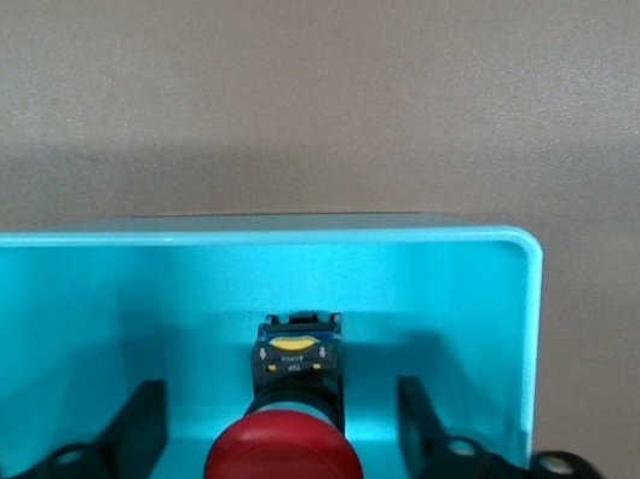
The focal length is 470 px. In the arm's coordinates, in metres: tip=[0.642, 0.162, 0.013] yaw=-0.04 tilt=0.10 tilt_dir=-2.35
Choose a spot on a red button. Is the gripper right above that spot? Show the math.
Red button: pixel (284, 469)
Going straight down, the gripper lands at: (290, 364)
Offset right in the picture ≈ 0.009 m
Offset up in the picture ≈ 0.015 m, after correcting for the viewing angle (in raw pixels, the point is below the landing spot)
Picture right, in the arm's axes = (cos(yaw), sin(yaw)) = (cos(-0.04), sin(-0.04)) = (0.999, -0.040)
Picture up, in the arm's axes = (-sin(yaw), cos(yaw)) = (0.040, 0.999)
Move = offset right · picture right + offset up · picture up = 0.009 · (0.999, -0.040) + 0.015 · (0.040, 0.999) = (0.010, 0.015) m
Target = tip + move = (0.642, 0.162) + (0.010, 0.015) = (0.652, 0.177) m
Length of the move = √(0.010² + 0.015²) = 0.018 m
Lined up (within 0.02 m)? 0.018 < 0.02, so yes
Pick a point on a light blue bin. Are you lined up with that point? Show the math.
Light blue bin: pixel (67, 310)
Going straight down, the gripper lands at: (290, 364)
Offset right in the picture ≈ -0.072 m
Offset up in the picture ≈ 0.032 m
Picture right, in the arm's axes = (cos(yaw), sin(yaw)) = (cos(-0.04), sin(-0.04)) = (0.999, -0.040)
Picture up, in the arm's axes = (-sin(yaw), cos(yaw)) = (0.040, 0.999)
Move = offset right · picture right + offset up · picture up = -0.072 · (0.999, -0.040) + 0.032 · (0.040, 0.999) = (-0.071, 0.035) m
Target = tip + move = (0.642, 0.162) + (-0.071, 0.035) = (0.571, 0.197) m
Length of the move = √((-0.071)² + 0.035²) = 0.079 m
Lined up (within 0.02 m)? 0.079 ≥ 0.02, so no
